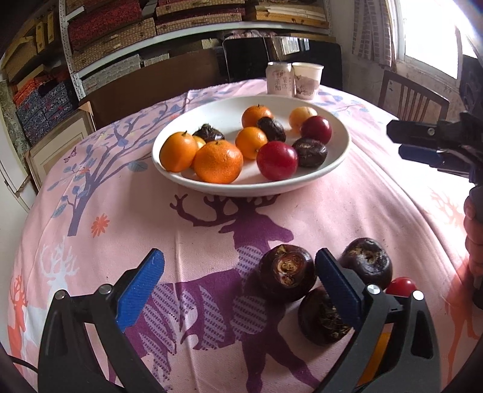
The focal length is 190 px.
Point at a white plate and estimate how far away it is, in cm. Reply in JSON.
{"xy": [223, 113], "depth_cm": 30.4}
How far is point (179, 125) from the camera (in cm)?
26.6
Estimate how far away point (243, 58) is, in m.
0.873
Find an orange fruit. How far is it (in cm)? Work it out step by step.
Pixel: (219, 161)
Edge pixels: (194, 159), (243, 163)
Apparent size = √((243 - 194)² + (163 - 159)²) = 49 px
True size ≈ 4.5 cm
Distance from the camera = focal length · true size / apparent size = 190 · 4.5 / 49 = 17.4 cm
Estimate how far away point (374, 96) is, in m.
0.997
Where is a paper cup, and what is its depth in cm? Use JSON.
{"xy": [307, 73], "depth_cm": 31.8}
